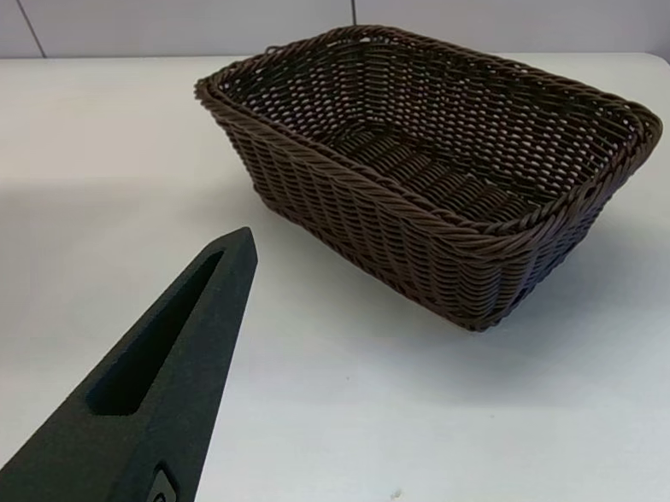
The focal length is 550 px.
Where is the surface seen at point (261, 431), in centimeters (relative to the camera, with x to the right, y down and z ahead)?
(-4.4, 11.2, 34.8)

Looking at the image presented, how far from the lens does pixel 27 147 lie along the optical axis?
0.67 meters

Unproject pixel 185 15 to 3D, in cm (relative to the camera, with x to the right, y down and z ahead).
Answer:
(-19.3, -31.0, 76.9)

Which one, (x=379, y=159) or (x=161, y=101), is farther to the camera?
(x=161, y=101)

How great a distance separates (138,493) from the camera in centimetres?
7.5

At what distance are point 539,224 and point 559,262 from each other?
13.3 cm

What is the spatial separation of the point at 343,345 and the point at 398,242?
0.08 m

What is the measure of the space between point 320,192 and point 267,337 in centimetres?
11.2

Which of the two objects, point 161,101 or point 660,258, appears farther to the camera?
point 161,101

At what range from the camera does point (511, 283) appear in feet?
1.12

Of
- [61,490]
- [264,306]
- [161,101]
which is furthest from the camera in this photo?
[161,101]

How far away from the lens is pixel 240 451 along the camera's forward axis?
338 millimetres

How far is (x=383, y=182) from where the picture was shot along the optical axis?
13.59 inches

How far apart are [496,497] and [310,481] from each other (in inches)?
4.17

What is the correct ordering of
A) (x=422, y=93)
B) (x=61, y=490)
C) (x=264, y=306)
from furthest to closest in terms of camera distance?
(x=422, y=93)
(x=264, y=306)
(x=61, y=490)

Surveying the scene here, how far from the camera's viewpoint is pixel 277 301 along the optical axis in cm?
43.4

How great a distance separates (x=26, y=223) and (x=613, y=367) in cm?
52.1

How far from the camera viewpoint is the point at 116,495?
71mm

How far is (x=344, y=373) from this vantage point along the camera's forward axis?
37.3 cm

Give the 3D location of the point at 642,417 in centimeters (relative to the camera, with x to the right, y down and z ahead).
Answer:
(19.0, 10.3, 31.6)

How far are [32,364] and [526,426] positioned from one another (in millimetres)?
339

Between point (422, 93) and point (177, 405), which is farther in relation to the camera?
point (422, 93)

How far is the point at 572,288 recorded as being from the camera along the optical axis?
0.41 m
